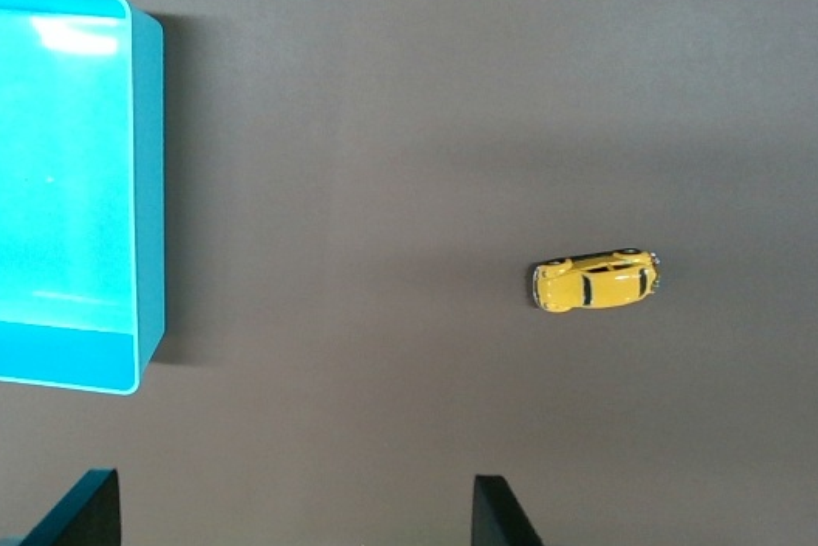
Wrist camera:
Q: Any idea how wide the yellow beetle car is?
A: Approximately 1.9 inches
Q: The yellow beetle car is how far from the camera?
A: Approximately 20.9 inches
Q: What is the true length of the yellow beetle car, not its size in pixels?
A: Approximately 4.4 inches
